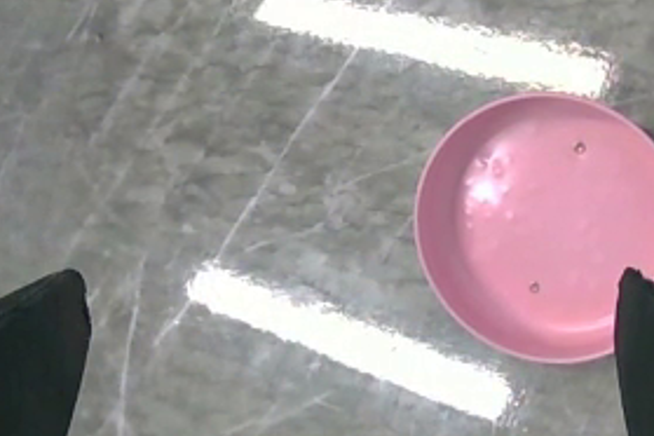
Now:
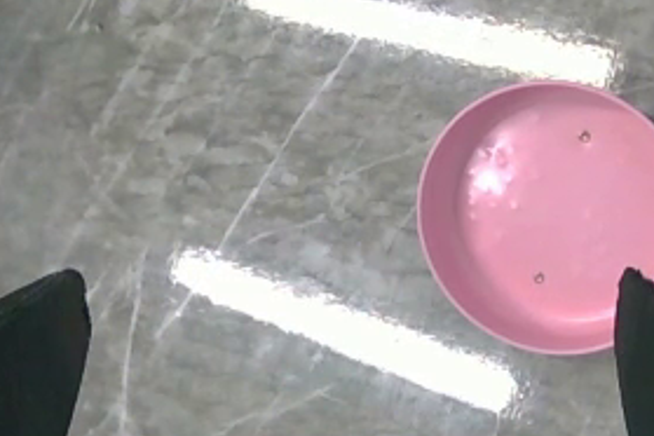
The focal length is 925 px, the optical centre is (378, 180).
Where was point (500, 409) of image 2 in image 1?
[496, 416]
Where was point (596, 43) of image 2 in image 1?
[591, 55]
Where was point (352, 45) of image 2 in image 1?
[350, 56]
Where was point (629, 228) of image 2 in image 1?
[624, 238]
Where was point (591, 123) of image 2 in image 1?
[587, 134]
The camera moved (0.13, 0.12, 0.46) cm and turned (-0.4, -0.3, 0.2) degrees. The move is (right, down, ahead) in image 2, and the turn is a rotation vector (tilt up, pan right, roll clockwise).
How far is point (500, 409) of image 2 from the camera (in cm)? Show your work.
Match in image 1: (496, 416)
Lens distortion: small
Corrected for the turn = (496, 416) rotated by (0.4, 0.3, -0.2) degrees = (502, 409)
Shift in x = 502 - 500 = 2 px, too small to triangulate
Depth by eye: about 40.5 cm
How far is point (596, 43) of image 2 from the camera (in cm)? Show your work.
Match in image 1: (591, 55)
Lens distortion: small
Corrected for the turn = (591, 55) rotated by (0.4, 0.3, -0.2) degrees = (596, 48)
Shift in y = 48 - 43 = 5 px, too small to triangulate
Depth by eye: about 39.4 cm
